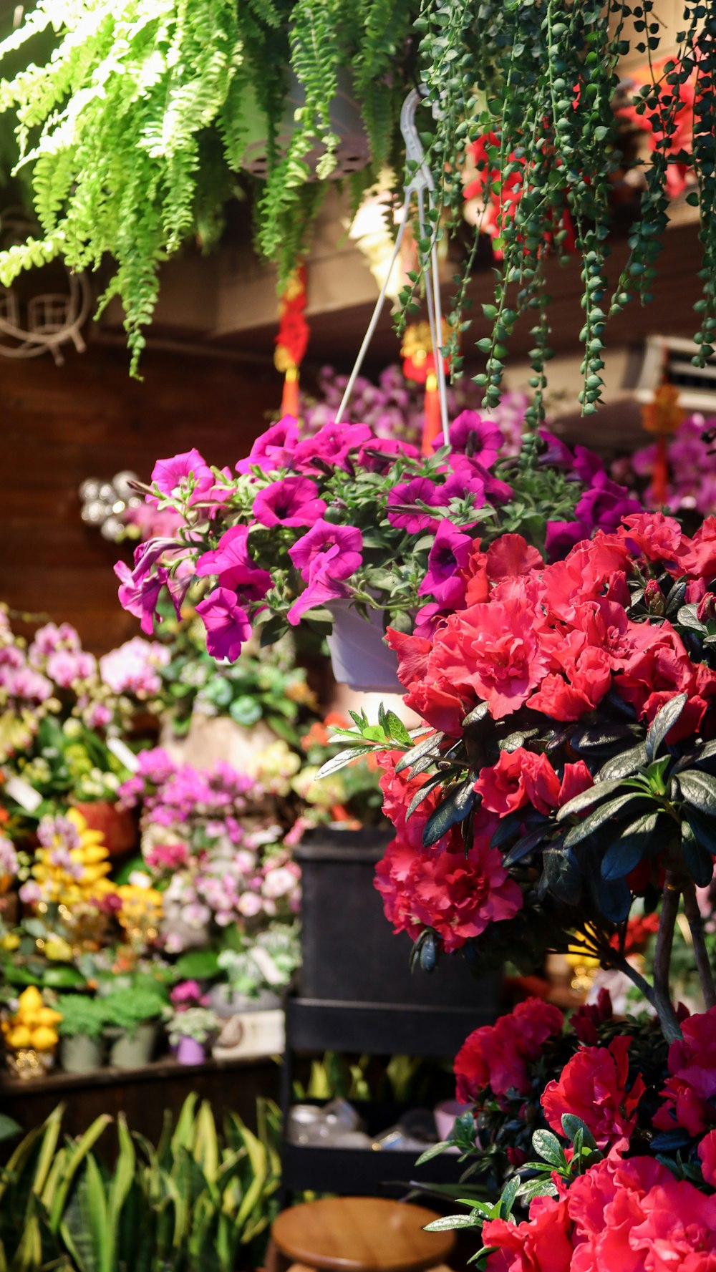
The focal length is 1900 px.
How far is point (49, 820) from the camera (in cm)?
373.9
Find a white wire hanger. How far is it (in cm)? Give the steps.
Location: (427, 261)
Edges: (417, 93), (445, 444)
Apparent size = √((445 - 417)² + (444 - 93)²) = 352 px
Actual size ≈ 37.4 cm
Distance = focal length × actual size / apparent size = 1900 × 37.4 / 352 = 201.9 cm
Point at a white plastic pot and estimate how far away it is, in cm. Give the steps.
Location: (361, 651)
Edges: (336, 600), (383, 692)
Apparent size = √((383 - 336)² + (692 - 600)²) = 103 px
Actual size ≈ 10.3 cm
Distance = focal length × actual size / apparent size = 1900 × 10.3 / 103 = 190.0 cm
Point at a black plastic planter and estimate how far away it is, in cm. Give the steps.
Location: (366, 934)
Edges: (295, 850), (496, 1013)
Apparent size = √((496 - 295)² + (1013 - 850)²) = 259 px
Actual size ≈ 41.5 cm
Distance = focal length × actual size / apparent size = 1900 × 41.5 / 259 = 304.4 cm
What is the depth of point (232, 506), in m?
1.91
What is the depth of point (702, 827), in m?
1.45
